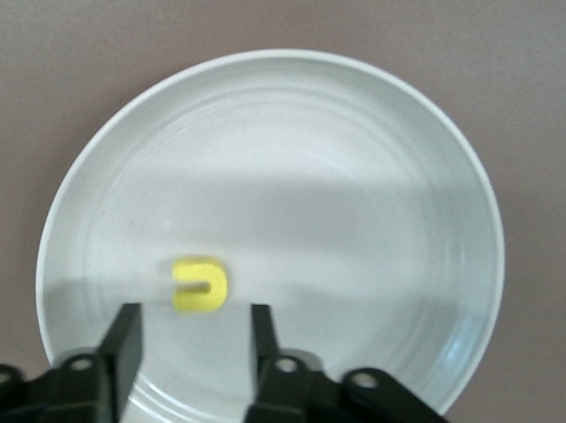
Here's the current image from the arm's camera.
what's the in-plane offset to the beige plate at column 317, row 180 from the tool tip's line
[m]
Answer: right 0.052 m / up 0.050 m
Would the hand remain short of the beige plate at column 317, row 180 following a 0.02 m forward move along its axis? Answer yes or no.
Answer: yes
